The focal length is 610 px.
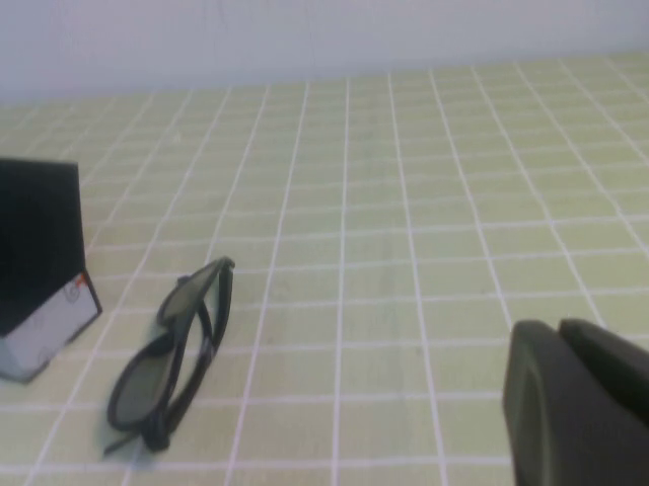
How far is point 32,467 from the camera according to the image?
298mm

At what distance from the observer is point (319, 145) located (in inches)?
22.15

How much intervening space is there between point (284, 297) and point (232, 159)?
0.714ft

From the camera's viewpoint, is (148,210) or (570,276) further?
(148,210)

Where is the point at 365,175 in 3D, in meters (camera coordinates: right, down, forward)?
(0.035, -0.066, 0.504)

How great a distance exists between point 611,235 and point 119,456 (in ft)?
1.05

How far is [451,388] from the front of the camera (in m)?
0.31

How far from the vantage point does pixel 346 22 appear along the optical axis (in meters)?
0.68

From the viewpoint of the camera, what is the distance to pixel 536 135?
1.742ft

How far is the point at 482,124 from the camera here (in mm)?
562

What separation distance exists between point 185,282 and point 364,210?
5.69 inches

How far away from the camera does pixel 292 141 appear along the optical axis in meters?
0.58

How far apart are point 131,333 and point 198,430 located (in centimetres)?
9.4

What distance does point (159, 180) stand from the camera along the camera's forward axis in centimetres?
53.8

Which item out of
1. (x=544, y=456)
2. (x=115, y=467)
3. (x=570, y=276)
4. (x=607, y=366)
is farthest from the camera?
(x=570, y=276)

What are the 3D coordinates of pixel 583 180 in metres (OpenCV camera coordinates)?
(0.194, -0.056, 0.461)

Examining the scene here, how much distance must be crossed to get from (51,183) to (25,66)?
19.08 inches

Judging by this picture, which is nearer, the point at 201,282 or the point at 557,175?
the point at 201,282

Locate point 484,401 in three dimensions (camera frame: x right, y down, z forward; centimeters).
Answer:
(7.8, 7.1, 30.0)

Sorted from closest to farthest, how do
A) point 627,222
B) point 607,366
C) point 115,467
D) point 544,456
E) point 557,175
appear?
point 544,456, point 607,366, point 115,467, point 627,222, point 557,175

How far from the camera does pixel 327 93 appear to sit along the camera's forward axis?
67.2 cm

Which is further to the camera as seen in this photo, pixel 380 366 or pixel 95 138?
pixel 95 138

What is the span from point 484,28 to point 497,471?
533 mm
